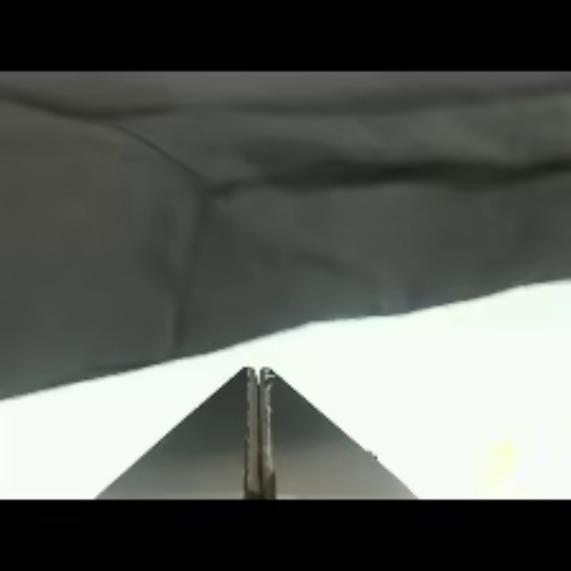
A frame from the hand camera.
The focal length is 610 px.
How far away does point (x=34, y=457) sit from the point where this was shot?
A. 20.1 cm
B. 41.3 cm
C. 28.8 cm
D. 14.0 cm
C
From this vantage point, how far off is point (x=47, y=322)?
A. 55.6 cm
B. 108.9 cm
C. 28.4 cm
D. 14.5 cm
C
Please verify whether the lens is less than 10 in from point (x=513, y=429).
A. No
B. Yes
A
